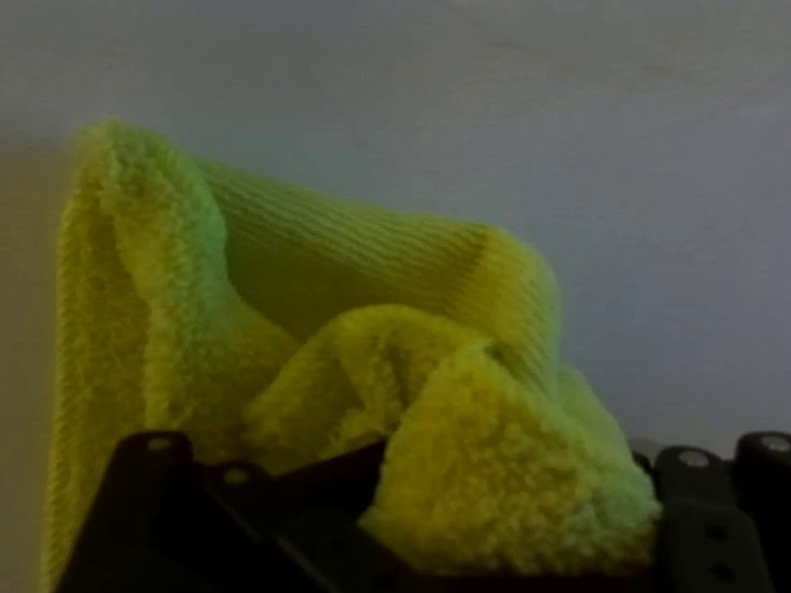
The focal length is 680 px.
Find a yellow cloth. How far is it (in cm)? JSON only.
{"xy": [300, 325], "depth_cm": 14.5}
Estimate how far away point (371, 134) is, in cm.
14.6
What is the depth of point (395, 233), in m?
0.138
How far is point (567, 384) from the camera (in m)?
0.150
